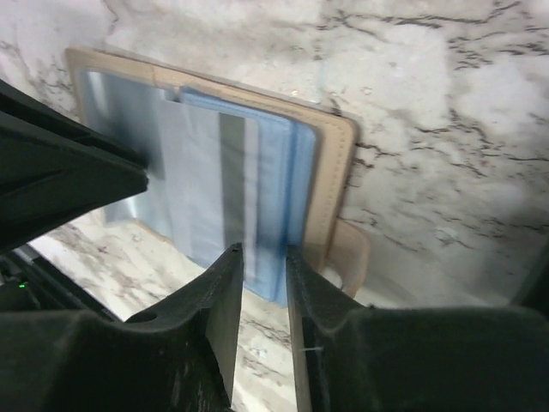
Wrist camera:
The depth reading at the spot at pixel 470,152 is 0.105 m.
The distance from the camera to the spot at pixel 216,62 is 0.141 m.
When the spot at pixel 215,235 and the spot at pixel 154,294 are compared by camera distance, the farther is the spot at pixel 154,294.
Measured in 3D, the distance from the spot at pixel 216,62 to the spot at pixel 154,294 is 0.181 m.
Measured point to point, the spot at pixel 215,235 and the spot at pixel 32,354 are 0.141 m apart.
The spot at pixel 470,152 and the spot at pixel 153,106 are 0.137 m apart.
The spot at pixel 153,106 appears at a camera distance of 0.162 m.
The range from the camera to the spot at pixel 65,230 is 0.295 m.
